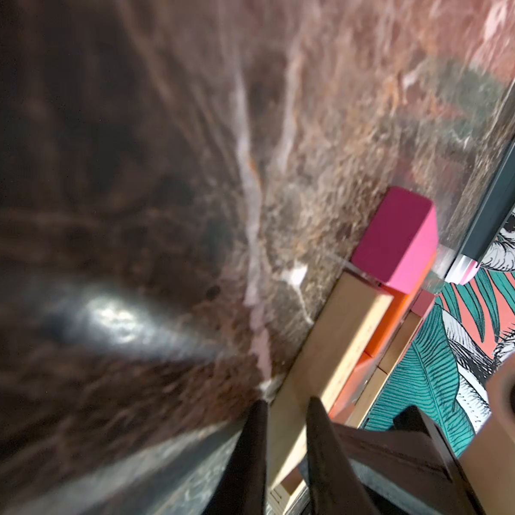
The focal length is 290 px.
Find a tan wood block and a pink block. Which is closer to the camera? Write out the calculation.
Tan wood block: pixel (410, 326), depth ≈ 34.8 cm
Pink block: pixel (393, 254), depth ≈ 9.1 cm
Compare the depths: 9.1 < 34.8
Answer: pink block
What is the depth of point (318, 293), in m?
0.090
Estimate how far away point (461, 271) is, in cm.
55.3
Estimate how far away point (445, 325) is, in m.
0.781
